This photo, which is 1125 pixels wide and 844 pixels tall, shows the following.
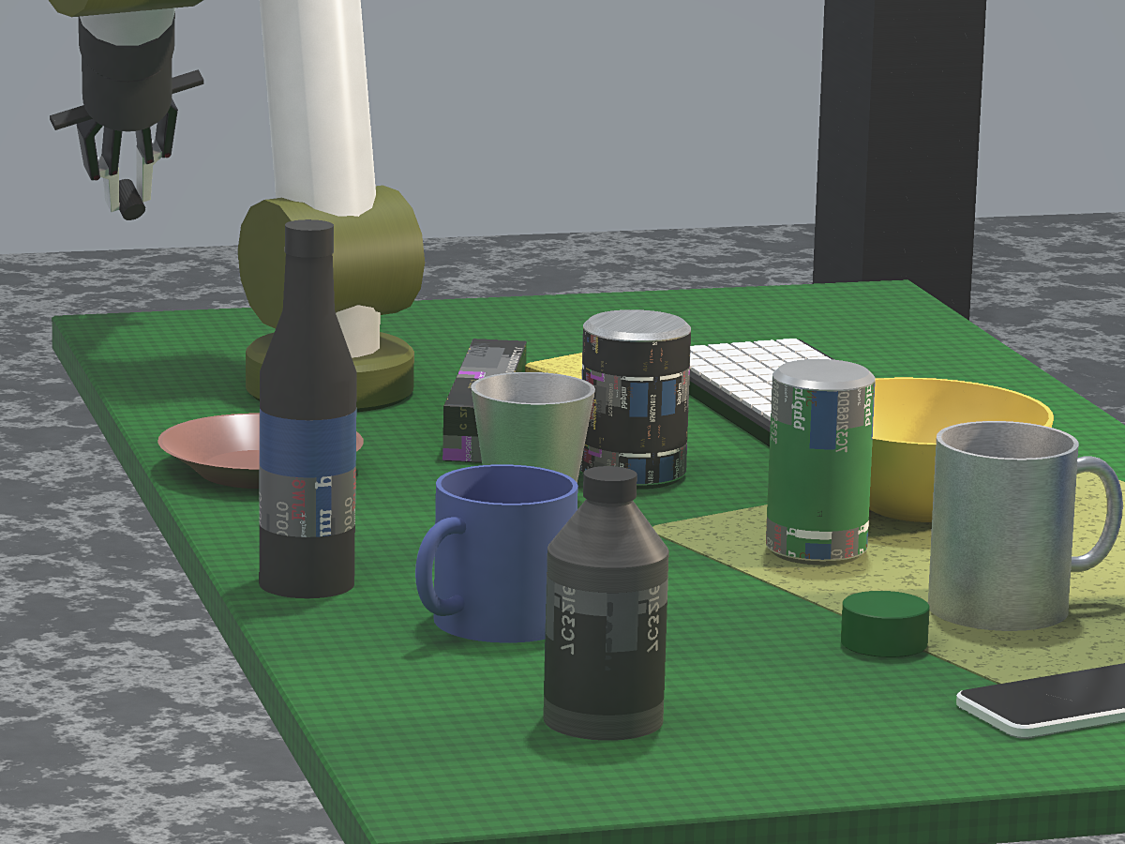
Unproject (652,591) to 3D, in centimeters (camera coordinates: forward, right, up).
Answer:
(222.4, 5.1, -9.5)

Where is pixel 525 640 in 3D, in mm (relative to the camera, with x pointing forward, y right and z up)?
(2398, -22, -132)

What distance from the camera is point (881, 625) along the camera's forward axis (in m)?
2.377

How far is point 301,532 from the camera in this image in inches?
96.72

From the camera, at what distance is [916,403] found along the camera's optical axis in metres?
2.751

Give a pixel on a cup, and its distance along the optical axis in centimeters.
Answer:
(532, 419), 263.0 centimeters

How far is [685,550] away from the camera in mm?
2585

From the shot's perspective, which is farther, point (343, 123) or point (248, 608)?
point (343, 123)

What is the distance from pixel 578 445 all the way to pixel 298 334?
29.1 cm

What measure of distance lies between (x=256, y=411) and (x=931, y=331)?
58.9cm

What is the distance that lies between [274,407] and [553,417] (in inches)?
10.05

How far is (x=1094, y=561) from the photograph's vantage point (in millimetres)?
2484

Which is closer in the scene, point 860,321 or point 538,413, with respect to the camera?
point 538,413

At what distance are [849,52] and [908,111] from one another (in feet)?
0.433

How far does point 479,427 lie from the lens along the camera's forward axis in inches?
104.66

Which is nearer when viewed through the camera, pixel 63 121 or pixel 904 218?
pixel 63 121

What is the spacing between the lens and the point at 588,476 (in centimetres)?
222.2

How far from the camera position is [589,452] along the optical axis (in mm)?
2722
